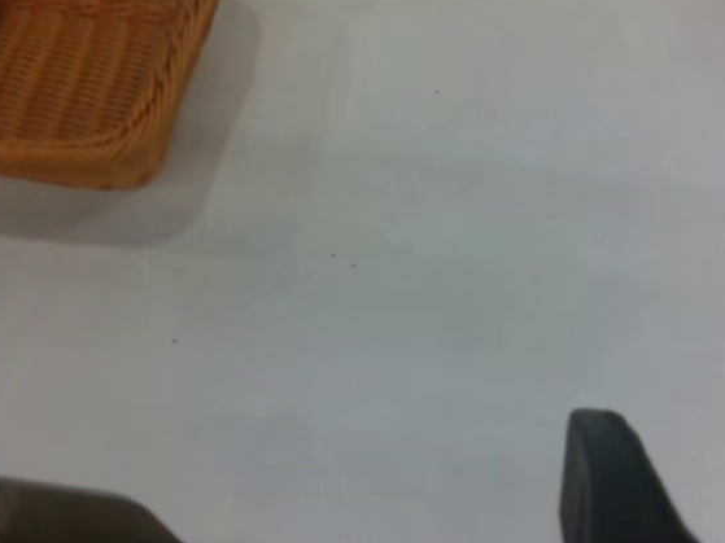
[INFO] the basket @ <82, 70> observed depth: 51 cm
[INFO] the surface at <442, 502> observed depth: 40 cm
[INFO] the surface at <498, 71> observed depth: 52 cm
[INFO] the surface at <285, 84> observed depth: 52 cm
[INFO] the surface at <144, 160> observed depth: 43 cm
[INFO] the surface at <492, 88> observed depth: 52 cm
